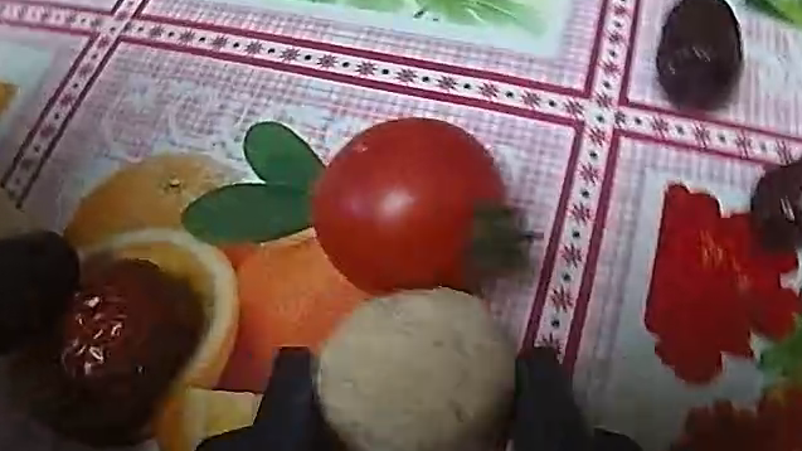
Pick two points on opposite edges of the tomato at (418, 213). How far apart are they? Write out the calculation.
Physical size: about 2.7 cm
Edges: (325, 167), (473, 240)
Apparent size = sqrt((473 - 325)^2 + (240 - 167)^2) = 165 px
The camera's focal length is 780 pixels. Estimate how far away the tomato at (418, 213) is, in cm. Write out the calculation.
Distance = focal length * physical size / apparent size = 780 * 2.7 / 165 = 12.8 cm
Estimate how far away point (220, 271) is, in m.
0.145
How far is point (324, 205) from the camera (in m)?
0.128
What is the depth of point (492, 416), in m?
0.110
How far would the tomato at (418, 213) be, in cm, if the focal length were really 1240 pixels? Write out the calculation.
Distance = focal length * physical size / apparent size = 1240 * 2.7 / 165 = 20.3 cm
